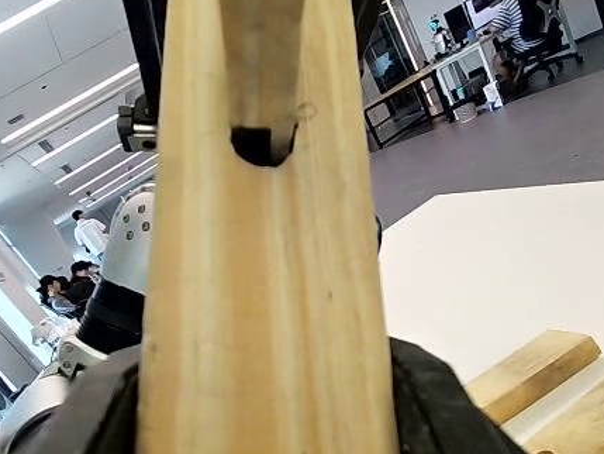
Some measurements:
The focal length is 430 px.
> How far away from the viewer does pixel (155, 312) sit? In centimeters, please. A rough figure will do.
7 centimetres
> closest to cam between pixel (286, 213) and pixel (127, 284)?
pixel (286, 213)
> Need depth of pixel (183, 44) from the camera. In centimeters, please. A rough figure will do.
9 centimetres
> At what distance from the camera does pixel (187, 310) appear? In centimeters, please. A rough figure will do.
7 centimetres
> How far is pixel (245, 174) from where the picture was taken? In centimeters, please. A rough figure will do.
8 centimetres
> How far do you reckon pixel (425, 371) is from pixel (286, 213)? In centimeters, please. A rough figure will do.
4 centimetres
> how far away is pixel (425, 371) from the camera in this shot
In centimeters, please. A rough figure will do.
7 centimetres
